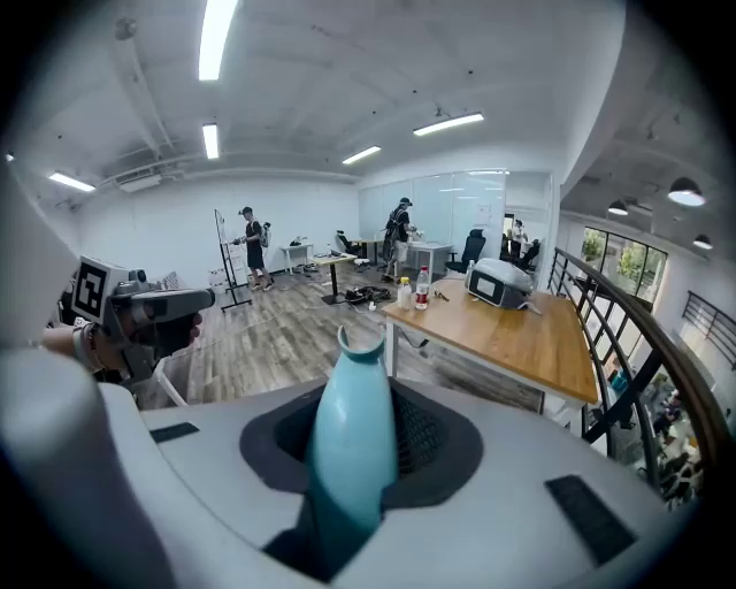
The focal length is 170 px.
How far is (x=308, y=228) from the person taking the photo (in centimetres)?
504.3

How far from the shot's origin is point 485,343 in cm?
62.6

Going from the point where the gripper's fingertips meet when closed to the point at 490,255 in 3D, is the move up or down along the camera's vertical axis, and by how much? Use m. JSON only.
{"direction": "up", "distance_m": 0.835}

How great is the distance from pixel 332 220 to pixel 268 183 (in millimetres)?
2267

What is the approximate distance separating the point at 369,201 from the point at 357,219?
85.7cm

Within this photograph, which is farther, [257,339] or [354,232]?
[354,232]

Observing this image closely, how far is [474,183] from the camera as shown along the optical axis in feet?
9.999

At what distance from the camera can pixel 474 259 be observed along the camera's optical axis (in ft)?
10.209

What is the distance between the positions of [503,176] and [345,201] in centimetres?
466.5

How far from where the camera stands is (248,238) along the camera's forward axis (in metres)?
3.014

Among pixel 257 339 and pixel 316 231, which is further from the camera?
pixel 316 231

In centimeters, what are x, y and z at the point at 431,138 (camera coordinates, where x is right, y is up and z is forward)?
(152.3, 369.3, 323.4)

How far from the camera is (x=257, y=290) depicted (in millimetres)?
3650

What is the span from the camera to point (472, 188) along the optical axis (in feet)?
10.212

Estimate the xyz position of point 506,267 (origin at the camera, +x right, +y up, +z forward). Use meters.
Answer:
(0.783, 0.142, 0.832)

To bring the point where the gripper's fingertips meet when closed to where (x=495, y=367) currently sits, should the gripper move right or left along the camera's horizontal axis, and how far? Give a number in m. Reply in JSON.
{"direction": "right", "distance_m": 0.499}

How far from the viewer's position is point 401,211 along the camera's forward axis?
3060 mm

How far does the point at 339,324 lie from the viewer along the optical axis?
2.268 metres

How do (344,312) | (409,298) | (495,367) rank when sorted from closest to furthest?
1. (495,367)
2. (409,298)
3. (344,312)

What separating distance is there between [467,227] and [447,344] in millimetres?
3708

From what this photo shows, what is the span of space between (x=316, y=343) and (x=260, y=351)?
26.19 inches

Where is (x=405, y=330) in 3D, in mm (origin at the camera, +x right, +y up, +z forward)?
(455, -468, 2081)

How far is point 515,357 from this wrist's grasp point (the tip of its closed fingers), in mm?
733

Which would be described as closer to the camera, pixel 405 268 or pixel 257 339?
pixel 257 339

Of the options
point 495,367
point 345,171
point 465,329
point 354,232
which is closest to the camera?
point 495,367

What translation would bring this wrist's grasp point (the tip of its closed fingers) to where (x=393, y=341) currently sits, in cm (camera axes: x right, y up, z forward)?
(15.9, -23.5, 90.1)

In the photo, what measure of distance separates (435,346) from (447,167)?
3.939 m
